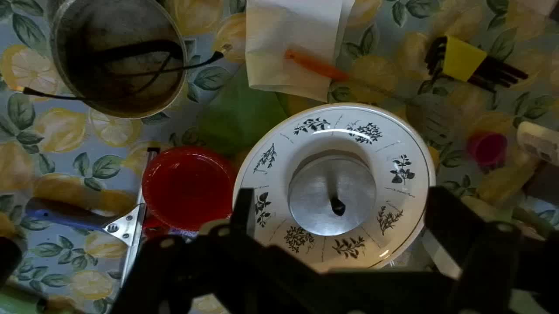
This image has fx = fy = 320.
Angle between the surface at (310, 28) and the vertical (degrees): 88
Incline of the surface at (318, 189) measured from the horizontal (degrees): 5
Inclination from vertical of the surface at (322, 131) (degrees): 61
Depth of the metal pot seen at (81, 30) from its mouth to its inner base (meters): 0.051
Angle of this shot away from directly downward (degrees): 23
